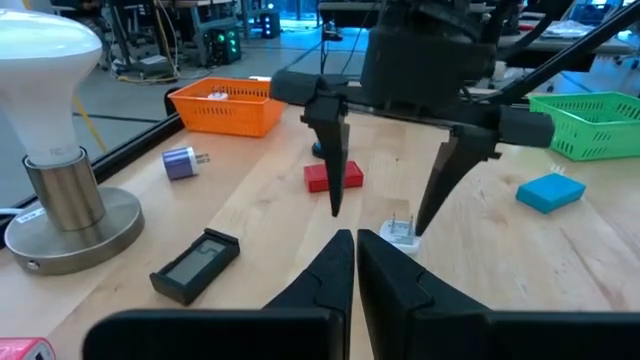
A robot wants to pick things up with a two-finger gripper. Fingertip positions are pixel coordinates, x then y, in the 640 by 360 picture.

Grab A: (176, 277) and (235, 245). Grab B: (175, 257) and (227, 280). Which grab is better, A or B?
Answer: B

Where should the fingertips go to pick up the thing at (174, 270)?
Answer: [[140, 297], [245, 240]]

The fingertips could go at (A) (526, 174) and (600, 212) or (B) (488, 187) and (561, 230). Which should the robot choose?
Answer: A

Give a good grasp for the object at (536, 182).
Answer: [[522, 180], [580, 214]]

